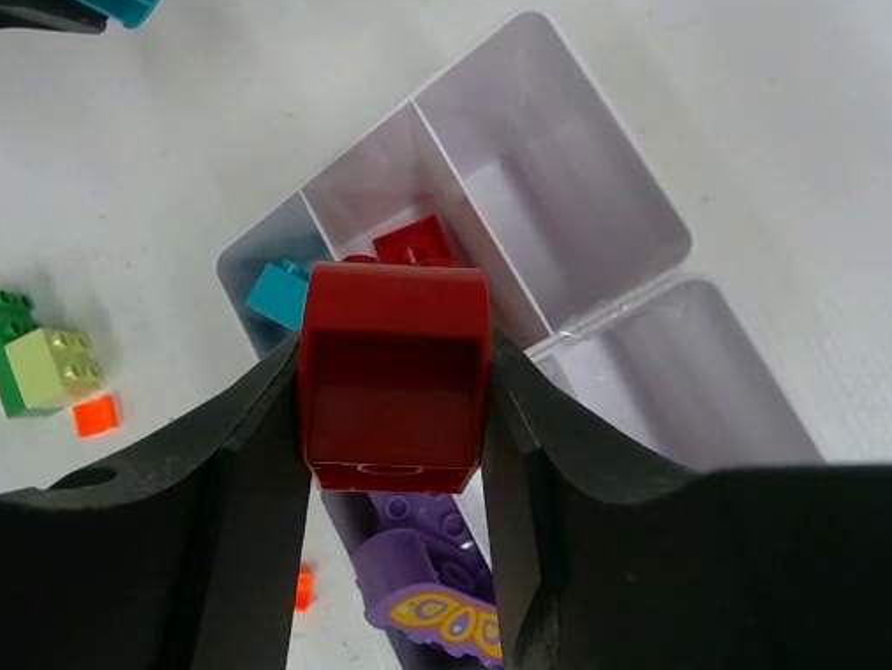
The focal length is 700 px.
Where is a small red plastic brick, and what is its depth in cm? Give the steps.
Location: (96, 415)
Edges: (76, 423), (117, 409)
Span in the image = sqrt((117 - 76)^2 + (423 - 409)^2) = 43 px
Actual span ≈ 2.1 cm
Distance from the camera = focal length * actual span / span in the image = 700 * 2.1 / 43 = 34.2 cm
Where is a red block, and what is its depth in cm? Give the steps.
Location: (393, 357)
Edges: (387, 490), (399, 267)
Span in the image = sqrt((399 - 387)^2 + (490 - 267)^2) = 223 px
Actual span ≈ 4.2 cm
Distance from the camera = focal length * actual span / span in the image = 700 * 4.2 / 223 = 13.2 cm
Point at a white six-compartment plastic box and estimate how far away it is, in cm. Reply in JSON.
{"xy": [512, 145], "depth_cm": 32.6}
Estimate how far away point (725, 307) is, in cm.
19.8
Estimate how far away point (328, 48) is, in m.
0.367
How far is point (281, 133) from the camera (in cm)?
35.9
